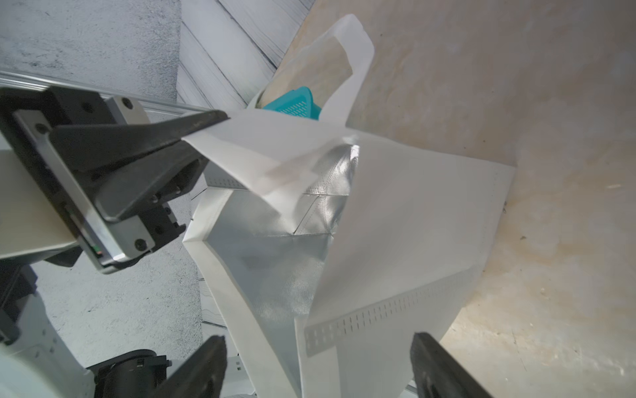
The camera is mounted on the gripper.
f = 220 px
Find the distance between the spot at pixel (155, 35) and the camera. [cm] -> about 54.3 centimeters
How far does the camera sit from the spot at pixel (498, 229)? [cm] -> about 24.5 centimeters
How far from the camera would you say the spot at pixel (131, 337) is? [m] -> about 0.698 meters
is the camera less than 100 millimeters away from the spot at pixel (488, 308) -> no
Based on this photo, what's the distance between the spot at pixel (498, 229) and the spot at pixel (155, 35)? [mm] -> about 784 millimeters
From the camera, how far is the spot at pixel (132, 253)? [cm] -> about 12.7 centimeters
